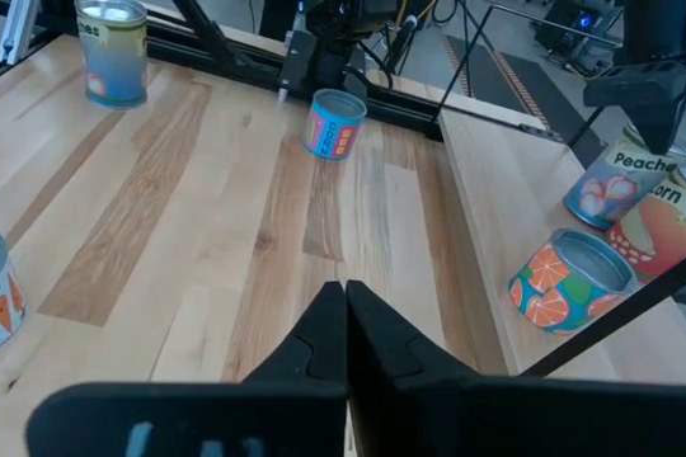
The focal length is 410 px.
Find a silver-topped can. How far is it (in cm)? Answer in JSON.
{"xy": [125, 88], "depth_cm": 46.5}
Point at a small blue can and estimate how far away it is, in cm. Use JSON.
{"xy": [337, 114], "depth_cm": 50.8}
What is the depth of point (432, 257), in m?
0.43
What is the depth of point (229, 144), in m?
0.48
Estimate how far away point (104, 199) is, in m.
0.38
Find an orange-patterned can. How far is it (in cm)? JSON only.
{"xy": [653, 235], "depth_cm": 39.0}
